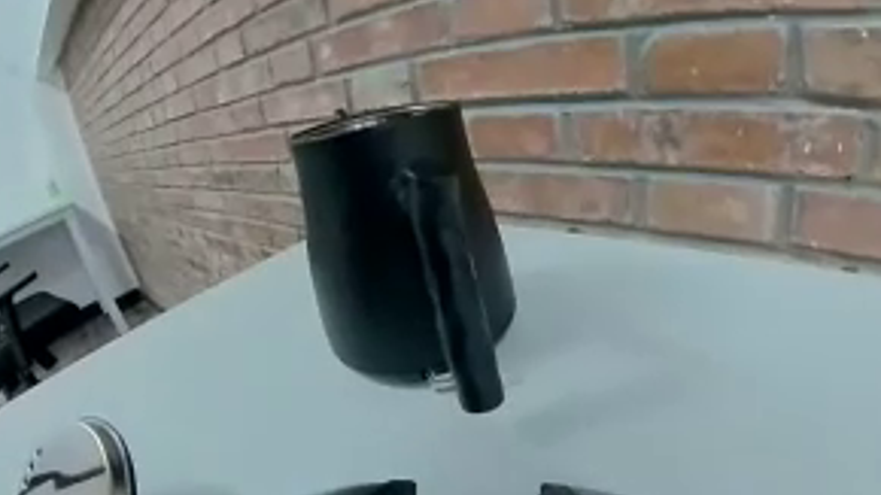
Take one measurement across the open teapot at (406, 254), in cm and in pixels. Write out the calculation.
True size ≈ 15.0 cm
Opposite edges: (378, 112), (432, 382)
Size in the image = sqrt((432 - 378)^2 + (382 - 112)^2) = 275 px
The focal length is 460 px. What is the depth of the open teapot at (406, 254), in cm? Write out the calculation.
Distance = focal length * true size / size in the image = 460 * 15.0 / 275 = 25.1 cm
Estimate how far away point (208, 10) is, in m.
0.66
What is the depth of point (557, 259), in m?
0.39
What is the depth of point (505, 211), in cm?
47.4
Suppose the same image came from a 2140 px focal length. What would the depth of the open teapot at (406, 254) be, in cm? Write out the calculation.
Distance = focal length * true size / size in the image = 2140 * 15.0 / 275 = 116.7 cm
